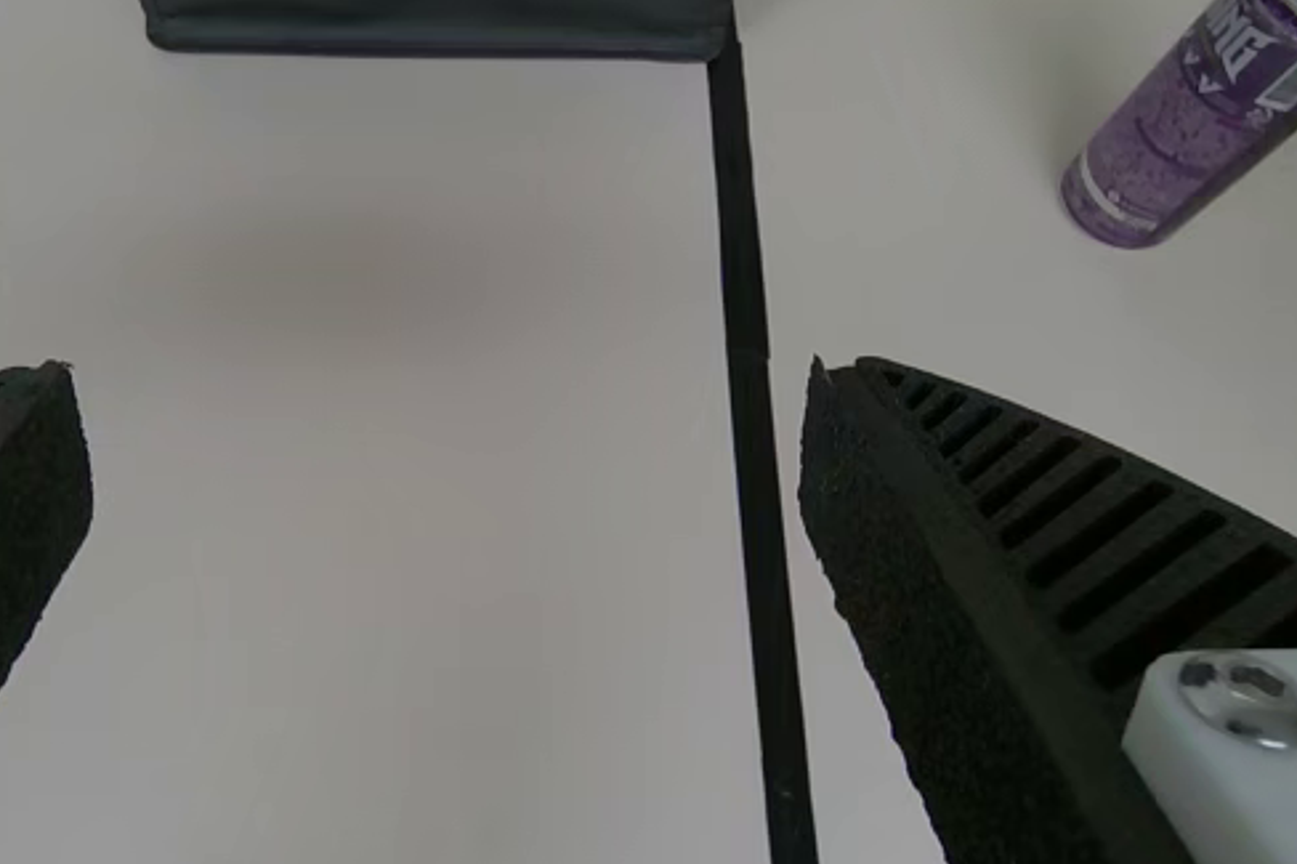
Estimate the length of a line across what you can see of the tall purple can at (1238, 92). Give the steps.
Physical size ≈ 5.6 cm
Endpoints: (1183, 38), (1285, 139)
Size in pixels = √((1285 - 1183)² + (139 - 38)²) = 144 px
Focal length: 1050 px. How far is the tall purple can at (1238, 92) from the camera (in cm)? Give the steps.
Depth = focal length · physical size / size in pixels = 1050 · 5.6 / 144 = 40.8 cm
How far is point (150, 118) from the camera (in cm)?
52.3
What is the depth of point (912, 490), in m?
0.090
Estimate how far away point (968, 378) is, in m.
0.470
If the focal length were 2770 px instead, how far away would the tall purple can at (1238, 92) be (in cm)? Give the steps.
Depth = focal length · physical size / size in pixels = 2770 · 5.6 / 144 = 107.7 cm
